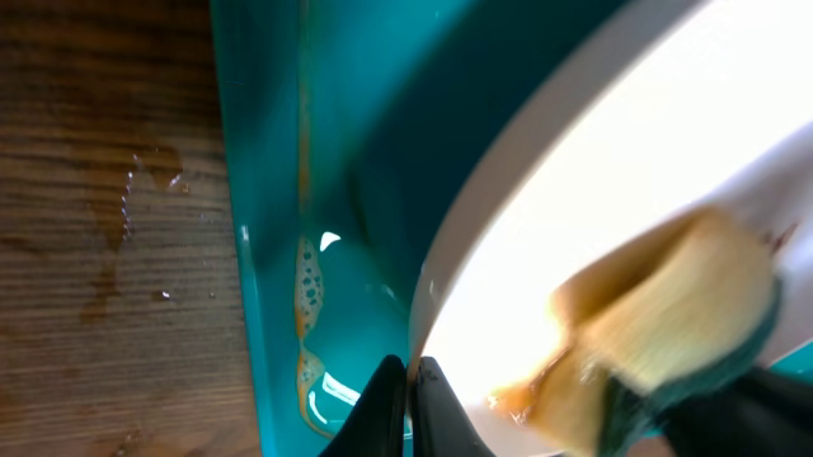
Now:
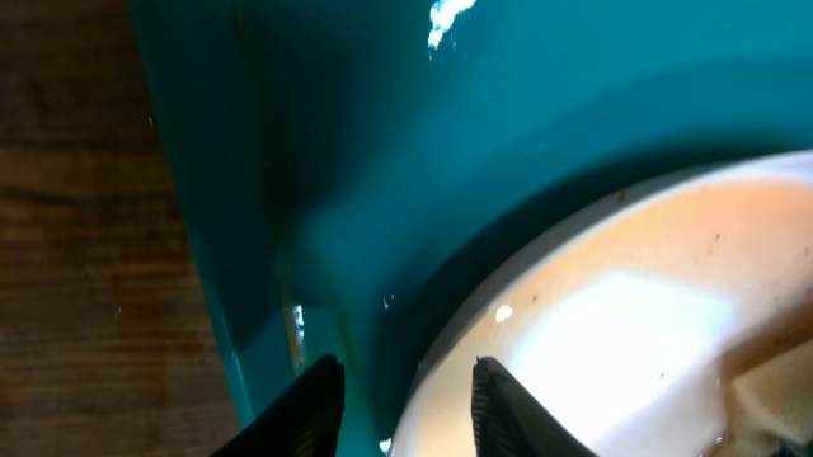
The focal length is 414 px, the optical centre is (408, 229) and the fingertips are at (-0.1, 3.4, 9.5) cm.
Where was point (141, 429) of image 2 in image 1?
[90, 277]
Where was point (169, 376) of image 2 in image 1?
[132, 206]
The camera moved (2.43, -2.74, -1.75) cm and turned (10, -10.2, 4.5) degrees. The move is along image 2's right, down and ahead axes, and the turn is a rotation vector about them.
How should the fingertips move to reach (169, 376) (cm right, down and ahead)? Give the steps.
Match in image 1: (132, 206)
Lens distortion: small
Without the rotation = (132, 206) rotated by (-10, 10.2, -4.5) degrees = (228, 295)
Disparity in y = 295 - 376 = -81 px
Pixels from centre = 295 - 229 = 66 px
Depth = (focal length * move down - pixels from centre * move ahead) / disparity = (414 * (-2.74) - 66 * (-1.75)) / (-81) = (-1134.36 - (-115.5)) / (-81) = -1018.86 / (-81) = 12.6 cm
Right of the camera = (x - centre x) * depth / focal length = (169 - 408) * 12.6 / 414 = -7.3 cm
Down from the camera = (y - centre y) * depth / focal length = (376 - 229) * 12.6 / 414 = 4.5 cm
Offset = (right, down, depth) - fingertips = (-7.3, 4.5, 12.6) - (-0.1, 3.4, 9.5) = (-7.2, 1.1, 3.1) cm
Is that point where the fingertips would close? no
